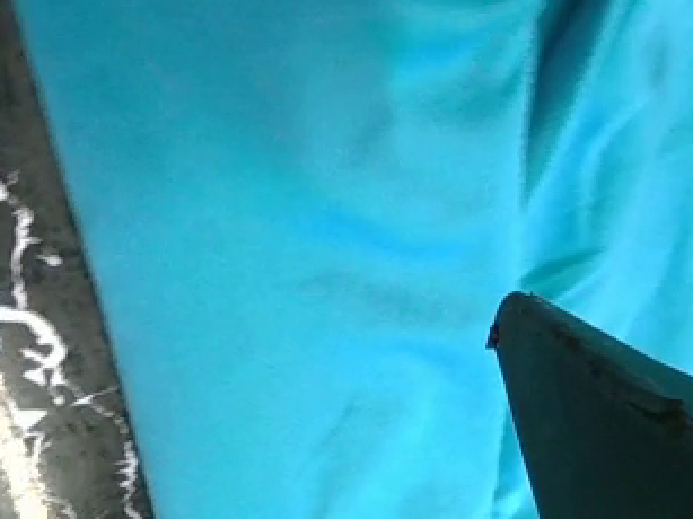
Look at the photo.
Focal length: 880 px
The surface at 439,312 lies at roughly 8.5 in from the camera.
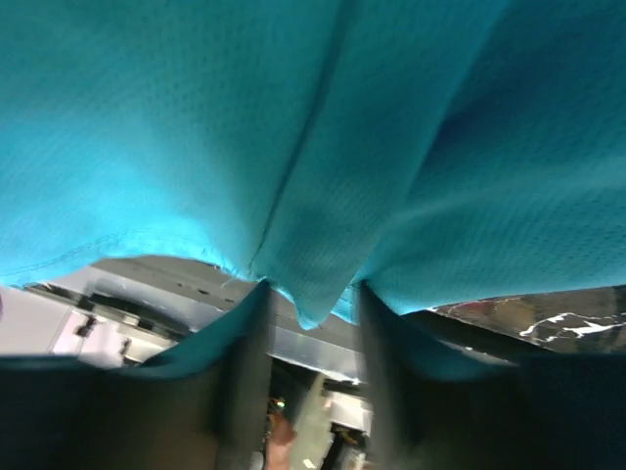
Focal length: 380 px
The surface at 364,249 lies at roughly 3.7 in from the camera.
